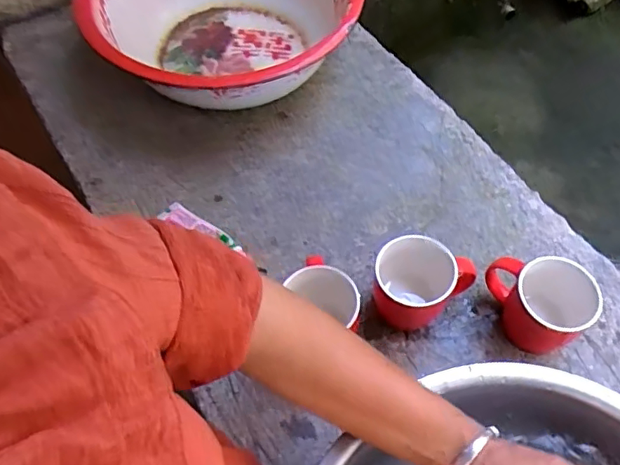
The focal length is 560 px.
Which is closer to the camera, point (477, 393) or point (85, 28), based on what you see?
point (477, 393)

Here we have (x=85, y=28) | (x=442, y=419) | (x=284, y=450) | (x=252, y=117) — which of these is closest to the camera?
(x=442, y=419)

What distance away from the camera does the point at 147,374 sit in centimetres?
25.2

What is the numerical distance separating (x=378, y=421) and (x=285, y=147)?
43.8 cm

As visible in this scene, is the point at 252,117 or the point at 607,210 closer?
the point at 252,117

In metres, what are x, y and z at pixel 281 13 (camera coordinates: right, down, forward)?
(-0.043, -0.345, 0.909)

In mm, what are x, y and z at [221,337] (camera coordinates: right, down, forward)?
(-56, 67, 357)

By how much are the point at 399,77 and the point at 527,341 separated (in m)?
0.435

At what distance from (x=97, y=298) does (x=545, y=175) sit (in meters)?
1.756

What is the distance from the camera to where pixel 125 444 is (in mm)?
232

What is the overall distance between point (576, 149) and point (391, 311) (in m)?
1.499

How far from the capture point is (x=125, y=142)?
787 mm

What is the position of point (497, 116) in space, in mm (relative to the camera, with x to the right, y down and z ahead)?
(617, -381, 1825)

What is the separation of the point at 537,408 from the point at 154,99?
610 millimetres

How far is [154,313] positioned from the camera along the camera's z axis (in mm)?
307

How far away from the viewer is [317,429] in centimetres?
54.1

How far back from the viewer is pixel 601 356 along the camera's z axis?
577 millimetres

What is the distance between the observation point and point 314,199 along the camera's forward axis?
0.707m

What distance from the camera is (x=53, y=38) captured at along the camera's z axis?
875 mm

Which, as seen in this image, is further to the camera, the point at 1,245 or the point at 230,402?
the point at 230,402

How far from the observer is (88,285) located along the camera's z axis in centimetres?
24.3

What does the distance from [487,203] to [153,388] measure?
52.9 cm

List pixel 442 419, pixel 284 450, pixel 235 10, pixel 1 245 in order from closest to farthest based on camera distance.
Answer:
1. pixel 1 245
2. pixel 442 419
3. pixel 284 450
4. pixel 235 10
